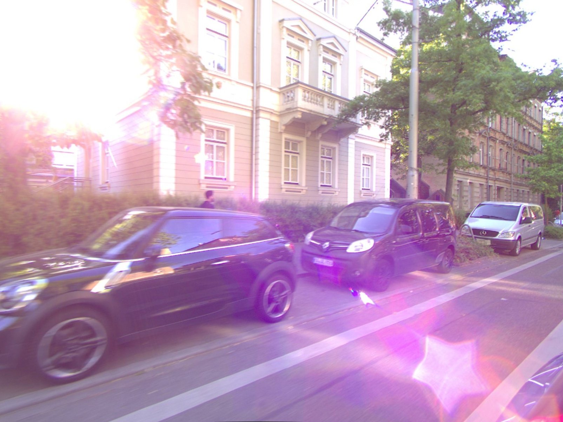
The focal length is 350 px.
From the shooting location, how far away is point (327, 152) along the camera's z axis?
1620 cm

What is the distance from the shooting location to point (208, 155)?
478 inches

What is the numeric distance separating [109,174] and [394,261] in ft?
39.8

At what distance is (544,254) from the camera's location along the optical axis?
13.0 meters

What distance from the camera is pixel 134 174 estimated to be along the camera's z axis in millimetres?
12309

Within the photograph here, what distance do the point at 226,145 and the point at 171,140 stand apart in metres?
2.27

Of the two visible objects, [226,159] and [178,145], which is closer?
[178,145]

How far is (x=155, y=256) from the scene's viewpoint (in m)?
5.20

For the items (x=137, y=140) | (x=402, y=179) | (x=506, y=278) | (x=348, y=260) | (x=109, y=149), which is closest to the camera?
(x=348, y=260)

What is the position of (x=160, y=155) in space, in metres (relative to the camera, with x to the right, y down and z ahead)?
(-3.76, -1.64, 10.60)

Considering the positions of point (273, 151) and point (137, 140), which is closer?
point (137, 140)

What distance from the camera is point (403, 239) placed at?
23.9 ft

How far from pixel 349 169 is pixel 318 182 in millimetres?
2340

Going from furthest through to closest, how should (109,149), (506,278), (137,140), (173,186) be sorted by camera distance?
(109,149) > (137,140) > (173,186) > (506,278)

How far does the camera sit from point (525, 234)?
43.9 feet

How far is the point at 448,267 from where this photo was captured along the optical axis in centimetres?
896

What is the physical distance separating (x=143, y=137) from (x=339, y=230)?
785 centimetres

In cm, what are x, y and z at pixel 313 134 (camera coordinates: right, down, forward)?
(136, -319, 1518)

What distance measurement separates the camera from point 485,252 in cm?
1175

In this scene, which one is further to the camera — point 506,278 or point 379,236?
point 506,278

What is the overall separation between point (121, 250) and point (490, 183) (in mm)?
34161

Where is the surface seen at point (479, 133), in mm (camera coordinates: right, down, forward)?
(16231, -6118, 29754)

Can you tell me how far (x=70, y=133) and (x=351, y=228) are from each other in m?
10.7
